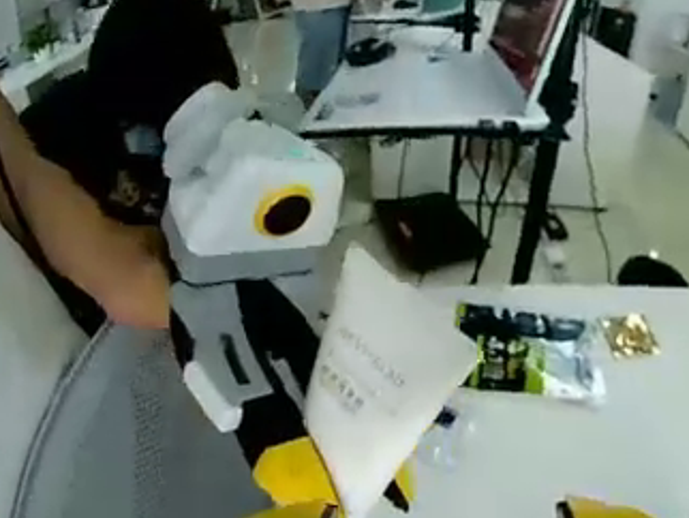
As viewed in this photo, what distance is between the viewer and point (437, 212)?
183.1cm

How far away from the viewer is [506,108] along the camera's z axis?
0.453 m

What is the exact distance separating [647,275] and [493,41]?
38.83 inches

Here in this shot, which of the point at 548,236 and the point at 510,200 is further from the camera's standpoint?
the point at 510,200

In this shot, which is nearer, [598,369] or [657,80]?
[598,369]

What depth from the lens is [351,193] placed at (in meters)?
2.125

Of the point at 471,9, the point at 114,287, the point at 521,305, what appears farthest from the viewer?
the point at 471,9

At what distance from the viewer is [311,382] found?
172mm

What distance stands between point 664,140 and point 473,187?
6.600 ft

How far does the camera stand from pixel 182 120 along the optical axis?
186 millimetres

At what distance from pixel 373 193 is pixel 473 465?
1.771 meters

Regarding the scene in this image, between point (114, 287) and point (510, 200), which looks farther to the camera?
point (510, 200)

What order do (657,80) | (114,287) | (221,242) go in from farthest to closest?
1. (657,80)
2. (114,287)
3. (221,242)

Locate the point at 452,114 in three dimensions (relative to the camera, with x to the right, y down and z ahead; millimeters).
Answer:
(109, -156, 456)

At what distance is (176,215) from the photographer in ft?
0.644

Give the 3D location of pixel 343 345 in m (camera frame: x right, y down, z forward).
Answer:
(-0.001, 0.030, 0.158)

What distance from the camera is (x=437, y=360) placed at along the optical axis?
13.1cm

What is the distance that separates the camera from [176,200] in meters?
0.199

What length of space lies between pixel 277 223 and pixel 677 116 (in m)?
4.108

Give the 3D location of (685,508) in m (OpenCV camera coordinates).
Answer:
(0.284, 0.214, 0.262)

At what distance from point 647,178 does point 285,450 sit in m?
2.822

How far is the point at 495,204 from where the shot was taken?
1942 millimetres

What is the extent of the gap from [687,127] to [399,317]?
389.3 centimetres
